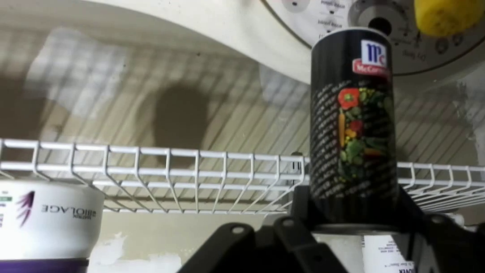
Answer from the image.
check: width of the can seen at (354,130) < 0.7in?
No
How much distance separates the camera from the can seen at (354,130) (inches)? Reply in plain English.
The z-distance from the camera to the can seen at (354,130) is 5.4in.
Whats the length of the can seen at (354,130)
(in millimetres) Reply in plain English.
The span of the can seen at (354,130) along its longest direction is 88mm.
